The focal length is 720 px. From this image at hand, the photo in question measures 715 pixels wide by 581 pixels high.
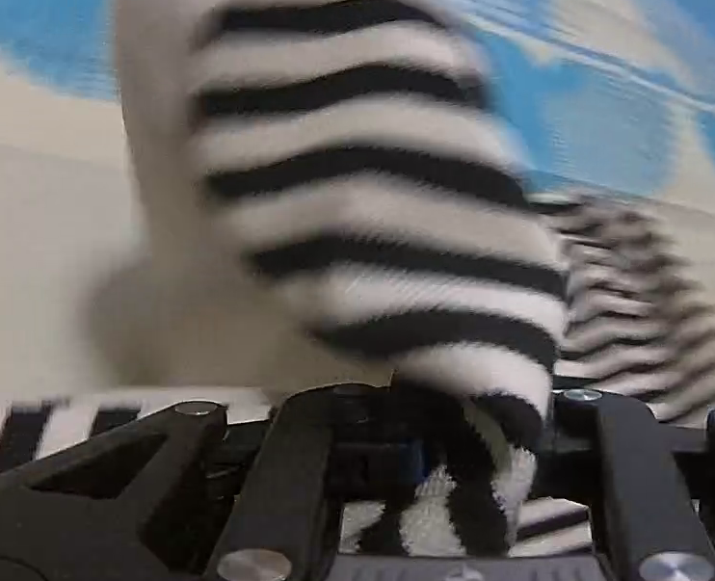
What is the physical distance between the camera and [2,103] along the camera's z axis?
31.5cm

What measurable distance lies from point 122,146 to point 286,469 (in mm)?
287

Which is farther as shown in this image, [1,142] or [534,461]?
[1,142]

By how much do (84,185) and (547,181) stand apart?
29.0 cm

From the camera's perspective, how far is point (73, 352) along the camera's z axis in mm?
288

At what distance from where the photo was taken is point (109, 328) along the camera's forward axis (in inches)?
11.74

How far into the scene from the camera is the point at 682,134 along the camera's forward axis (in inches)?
21.70

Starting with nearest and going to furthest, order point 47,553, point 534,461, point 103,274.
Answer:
1. point 47,553
2. point 534,461
3. point 103,274

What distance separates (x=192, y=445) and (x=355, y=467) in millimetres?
23

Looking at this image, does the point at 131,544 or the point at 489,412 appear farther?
the point at 489,412

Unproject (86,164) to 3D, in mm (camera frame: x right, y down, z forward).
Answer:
(-131, -56, 324)

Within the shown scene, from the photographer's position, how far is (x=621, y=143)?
20.10 inches

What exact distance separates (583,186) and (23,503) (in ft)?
1.48

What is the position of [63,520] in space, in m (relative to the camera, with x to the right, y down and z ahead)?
(-0.032, 0.026, 0.071)

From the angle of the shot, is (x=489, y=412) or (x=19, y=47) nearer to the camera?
(x=489, y=412)

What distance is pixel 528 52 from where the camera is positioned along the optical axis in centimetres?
51.0

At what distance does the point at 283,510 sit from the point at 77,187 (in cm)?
27.9

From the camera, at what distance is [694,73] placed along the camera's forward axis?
608 millimetres

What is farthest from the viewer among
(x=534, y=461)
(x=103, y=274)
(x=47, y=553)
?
(x=103, y=274)

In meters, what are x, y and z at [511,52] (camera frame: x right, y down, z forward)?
(0.112, -0.175, 0.501)

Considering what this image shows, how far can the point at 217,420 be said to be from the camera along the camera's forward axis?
0.10 metres

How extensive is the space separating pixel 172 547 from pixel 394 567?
0.03 metres

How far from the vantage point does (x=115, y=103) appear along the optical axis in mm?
345
